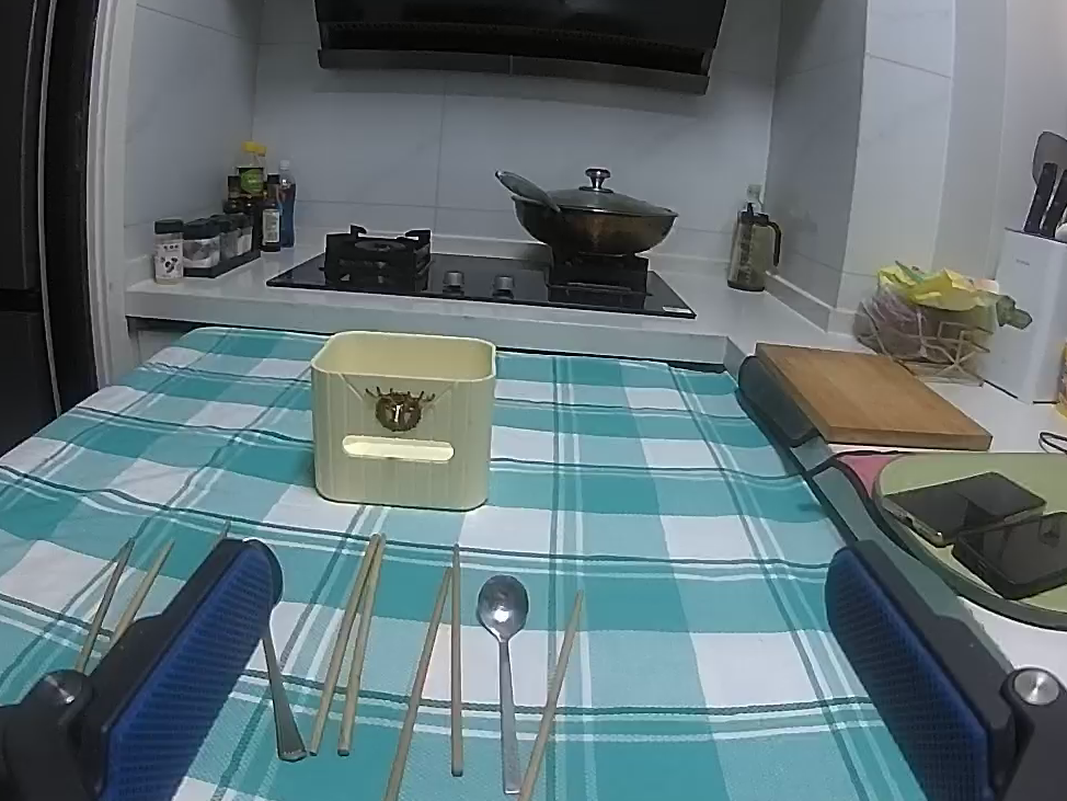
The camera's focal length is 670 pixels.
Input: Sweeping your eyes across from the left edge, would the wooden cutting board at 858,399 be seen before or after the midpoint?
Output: after
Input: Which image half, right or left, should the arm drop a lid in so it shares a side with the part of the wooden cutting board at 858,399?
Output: right
